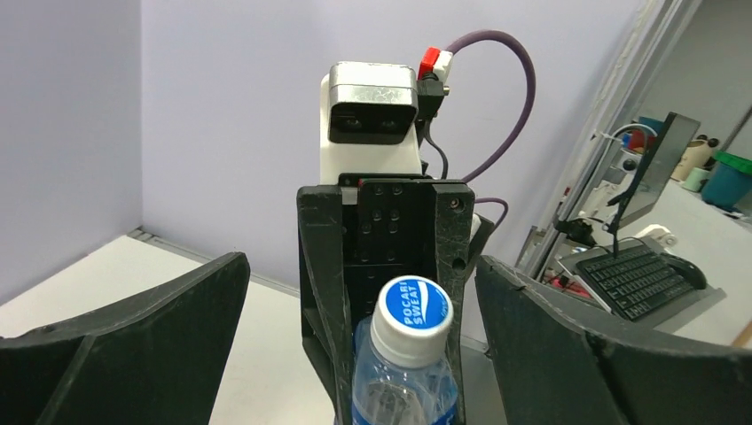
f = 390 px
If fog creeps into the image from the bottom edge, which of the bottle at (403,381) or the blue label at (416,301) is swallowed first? the bottle
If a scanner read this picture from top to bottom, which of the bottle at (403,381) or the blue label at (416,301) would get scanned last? the bottle
